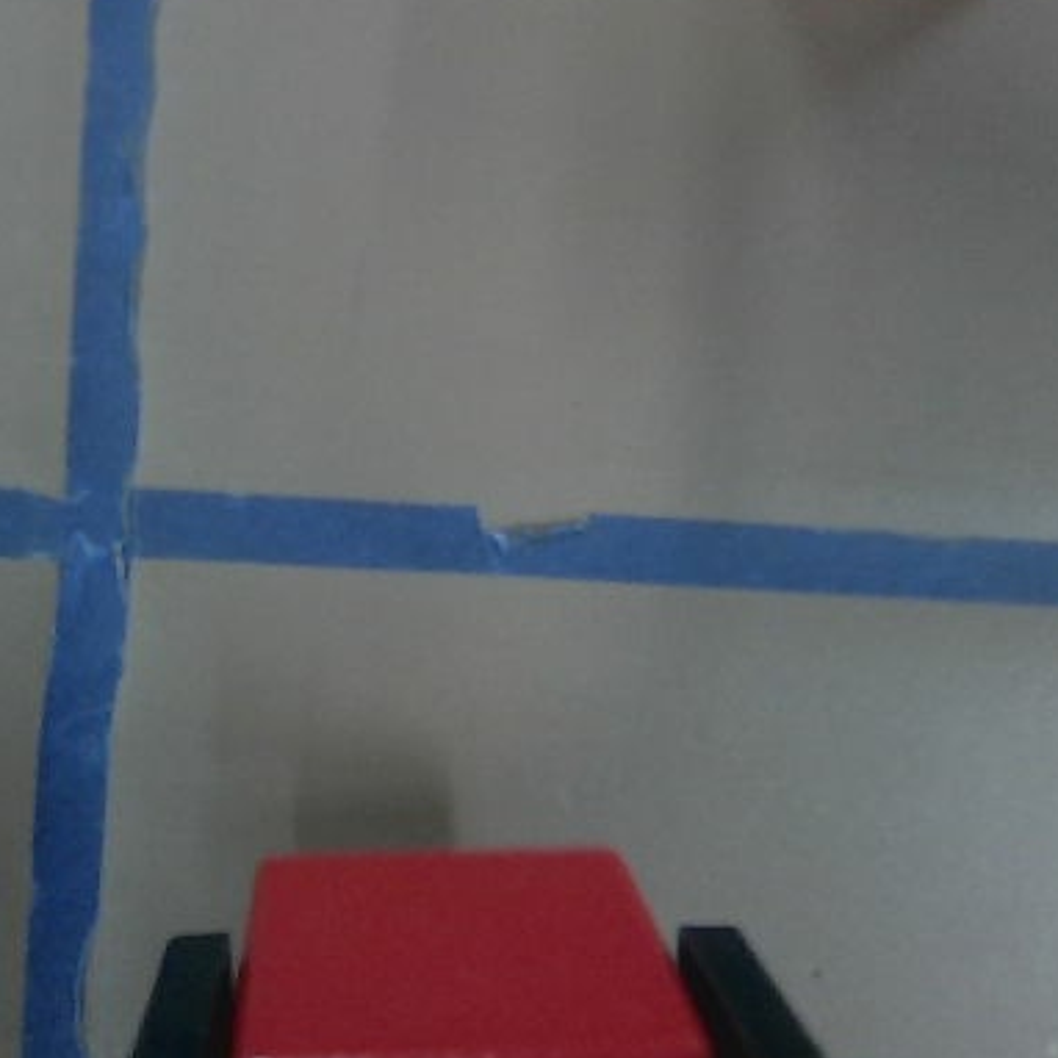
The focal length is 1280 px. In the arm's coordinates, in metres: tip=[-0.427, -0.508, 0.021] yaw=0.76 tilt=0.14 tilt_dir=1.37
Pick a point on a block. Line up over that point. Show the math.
Block: at (469, 1020)
Where the gripper would land: (450, 1000)
Offset right in the picture ≈ -0.004 m
Offset up in the picture ≈ 0.009 m
Picture right, in the arm's axes = (cos(yaw), sin(yaw)) = (cos(0.76), sin(0.76)) = (0.725, 0.689)
Picture up, in the arm's axes = (-sin(yaw), cos(yaw)) = (-0.689, 0.725)
Move = offset right × picture right + offset up × picture up = -0.004 × (0.725, 0.689) + 0.009 × (-0.689, 0.725) = (-0.009, 0.004) m
Target = tip + move = (-0.427, -0.508) + (-0.009, 0.004) = (-0.436, -0.504) m
Length of the move = √((-0.009)² + 0.004²) = 0.010 m
Lined up already (within 0.02 m)? 0.010 < 0.02, so yes
